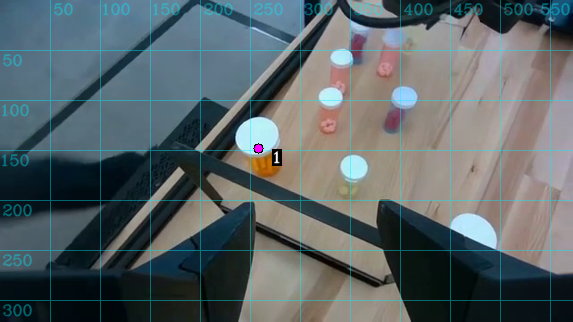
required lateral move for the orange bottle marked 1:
Left
